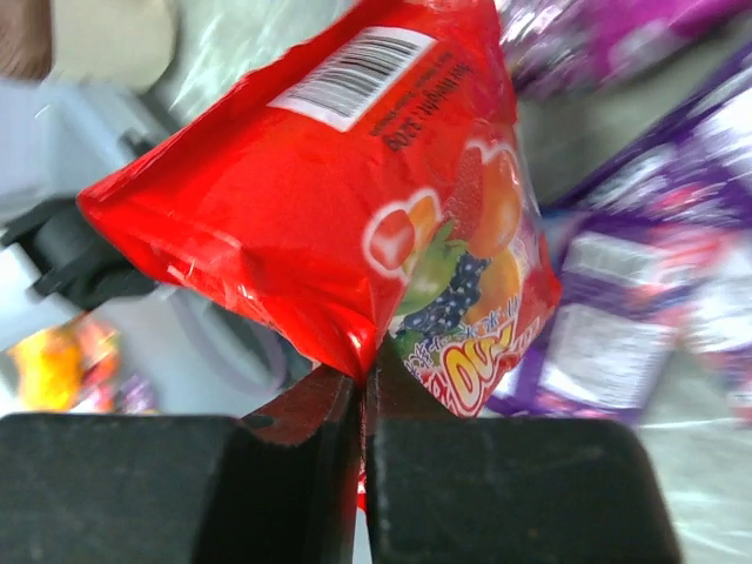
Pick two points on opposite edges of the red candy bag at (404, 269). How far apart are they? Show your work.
Physical size ≈ 12.5 cm
Edges: (261, 69), (490, 389)
Size in pixels = √((490 − 261)² + (389 − 69)²) = 393 px
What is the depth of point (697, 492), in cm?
27.6
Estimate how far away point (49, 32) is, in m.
0.31
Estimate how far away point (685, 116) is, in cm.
19.5
